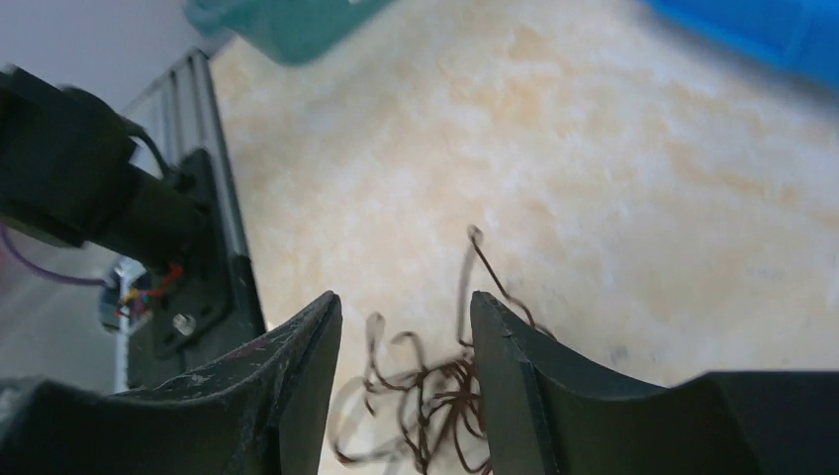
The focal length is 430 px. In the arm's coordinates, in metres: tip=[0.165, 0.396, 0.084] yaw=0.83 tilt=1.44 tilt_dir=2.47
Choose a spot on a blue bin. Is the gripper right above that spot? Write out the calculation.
Blue bin: at (785, 30)
Spot straight below the gripper: (476, 354)
Gap right in the picture ~ 0.148 m
Gap up in the picture ~ 0.093 m
Picture right, in the arm's axes = (cos(yaw), sin(yaw)) = (cos(0.83), sin(0.83)) = (0.675, 0.738)
Picture up, in the arm's axes = (-sin(yaw), cos(yaw)) = (-0.738, 0.675)
Move = gap right * picture right + gap up * picture up = 0.148 * (0.675, 0.738) + 0.093 * (-0.738, 0.675) = (0.031, 0.172) m
New position = tip + move = (0.165, 0.396) + (0.031, 0.172) = (0.196, 0.568) m
Length of the move = sqrt(0.031**2 + 0.172**2) = 0.175 m
Lined up (within 0.02 m)? 0.175 >= 0.02, so no
